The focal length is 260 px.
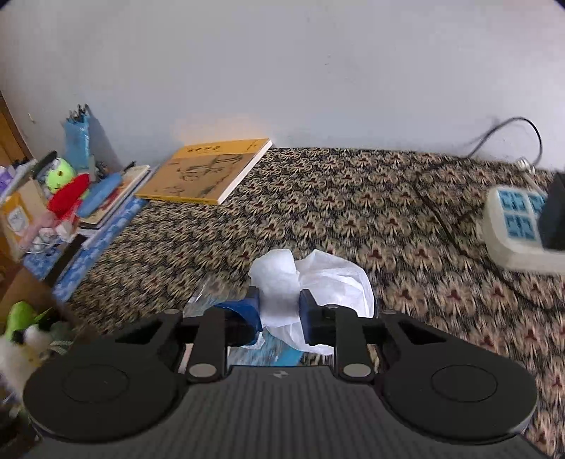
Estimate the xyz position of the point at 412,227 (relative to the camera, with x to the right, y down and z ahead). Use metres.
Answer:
(0.141, -0.002, 0.263)

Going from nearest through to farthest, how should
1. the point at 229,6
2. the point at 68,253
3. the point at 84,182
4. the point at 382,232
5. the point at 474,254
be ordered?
the point at 474,254
the point at 382,232
the point at 229,6
the point at 68,253
the point at 84,182

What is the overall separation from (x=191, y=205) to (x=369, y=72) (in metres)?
0.35

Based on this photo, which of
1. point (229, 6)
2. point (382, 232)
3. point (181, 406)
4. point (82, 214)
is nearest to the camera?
point (181, 406)

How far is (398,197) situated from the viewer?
0.990 ft

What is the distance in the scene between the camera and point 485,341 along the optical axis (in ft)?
0.50

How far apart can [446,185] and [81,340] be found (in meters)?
0.41

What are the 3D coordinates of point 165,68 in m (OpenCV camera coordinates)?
(-0.250, -0.344, 0.445)

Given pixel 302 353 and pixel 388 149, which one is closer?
pixel 302 353

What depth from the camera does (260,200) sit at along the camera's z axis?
0.37 metres

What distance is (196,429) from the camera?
0.04 metres

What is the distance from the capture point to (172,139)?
1.964 feet

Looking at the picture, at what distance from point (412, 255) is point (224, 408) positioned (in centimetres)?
24.0

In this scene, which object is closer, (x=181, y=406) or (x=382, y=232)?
(x=181, y=406)

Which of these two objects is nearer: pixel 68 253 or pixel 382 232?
pixel 382 232

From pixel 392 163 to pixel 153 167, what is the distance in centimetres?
56.6

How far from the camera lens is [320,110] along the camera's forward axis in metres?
0.40

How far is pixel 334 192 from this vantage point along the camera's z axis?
34.2 centimetres

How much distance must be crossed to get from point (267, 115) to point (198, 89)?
0.16 meters

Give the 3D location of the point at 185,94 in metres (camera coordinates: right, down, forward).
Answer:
(-0.205, -0.287, 0.482)

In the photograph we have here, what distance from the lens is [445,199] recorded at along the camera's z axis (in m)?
0.28

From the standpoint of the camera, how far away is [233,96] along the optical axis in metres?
0.44

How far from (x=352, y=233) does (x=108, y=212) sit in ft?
1.74
